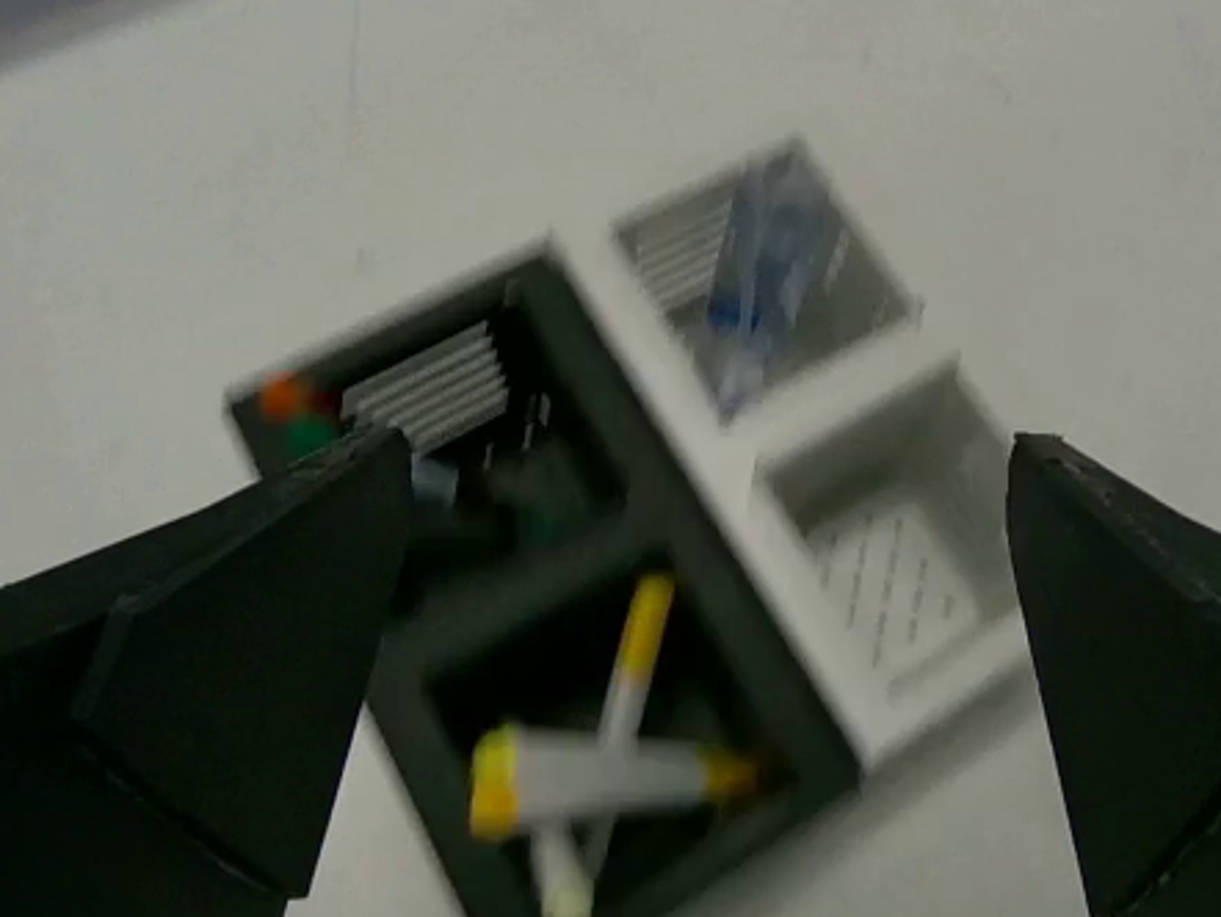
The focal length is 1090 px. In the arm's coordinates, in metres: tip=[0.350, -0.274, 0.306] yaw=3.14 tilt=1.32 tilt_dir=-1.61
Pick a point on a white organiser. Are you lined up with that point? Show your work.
White organiser: at (868, 600)
Going straight down, the gripper lands at: (646, 668)
Error right in the picture ~ 0.086 m
Error up in the picture ~ 0.036 m
Picture right, in the arm's axes = (cos(yaw), sin(yaw)) = (cos(3.14), sin(3.14)) = (-1.000, 0.002)
Picture up, in the arm's axes = (-sin(yaw), cos(yaw)) = (-0.002, -1.000)
Move = error right * picture right + error up * picture up = 0.086 * (-1.000, 0.002) + 0.036 * (-0.002, -1.000) = (-0.086, -0.036) m
Target = tip + move = (0.350, -0.274) + (-0.086, -0.036) = (0.264, -0.310) m
Distance to move = sqrt((-0.086)**2 + (-0.036)**2) = 0.093 m
Lined up (within 0.02 m)? 0.093 >= 0.02, so no
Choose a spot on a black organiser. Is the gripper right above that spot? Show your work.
Black organiser: at (495, 374)
Going straight down, the gripper lands at: (646, 668)
Error right in the picture ~ -0.055 m
Error up in the picture ~ 0.096 m
Picture right, in the arm's axes = (cos(yaw), sin(yaw)) = (cos(3.14), sin(3.14)) = (-1.000, 0.002)
Picture up, in the arm's axes = (-sin(yaw), cos(yaw)) = (-0.002, -1.000)
Move = error right * picture right + error up * picture up = -0.055 * (-1.000, 0.002) + 0.096 * (-0.002, -1.000) = (0.055, -0.096) m
Target = tip + move = (0.350, -0.274) + (0.055, -0.096) = (0.405, -0.370) m
Distance to move = sqrt(0.055**2 + (-0.096)**2) = 0.111 m
Lined up (within 0.02 m)? 0.111 >= 0.02, so no
